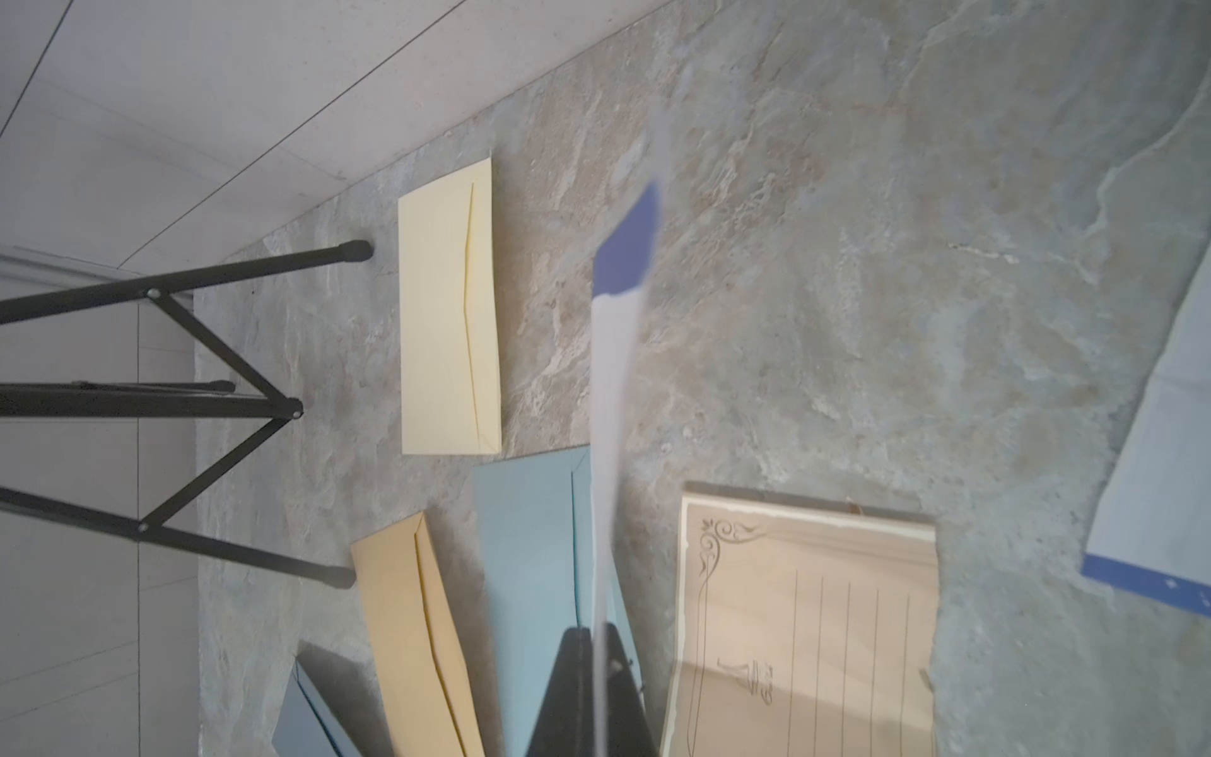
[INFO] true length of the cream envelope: 223 mm
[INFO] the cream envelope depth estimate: 361 mm
